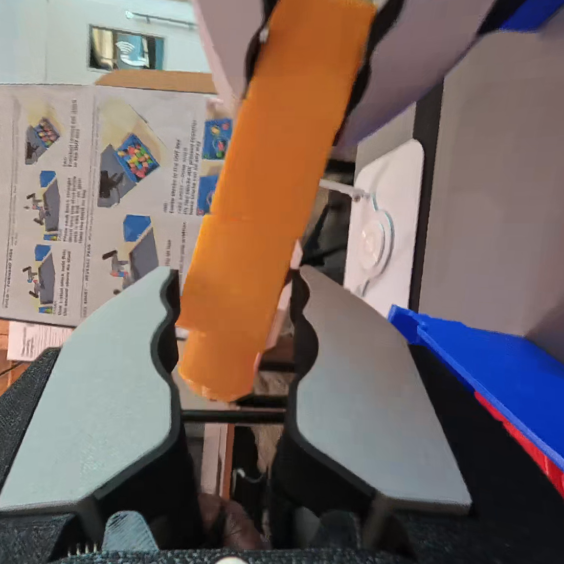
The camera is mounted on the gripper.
Calculate the distance from point column 317, row 328 to point column 273, row 253. (Unit: centimeters)
3.6cm.
point column 226, row 389 or point column 317, row 328 nearer to camera
Point column 317, row 328.
If I'm looking through this camera, how far away is point column 273, row 253? (Unit: centimeters)
12.7cm.
